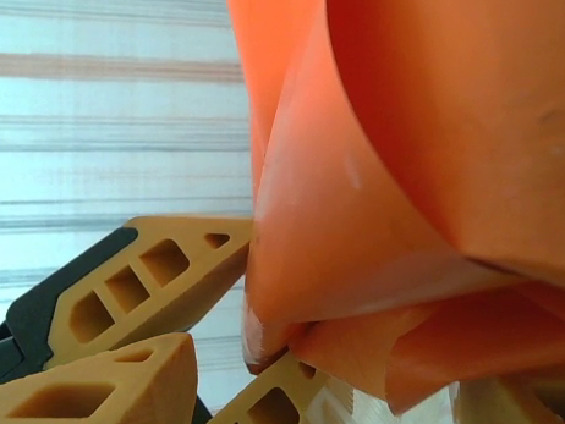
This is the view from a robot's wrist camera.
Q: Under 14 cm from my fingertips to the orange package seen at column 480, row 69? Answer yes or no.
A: Yes
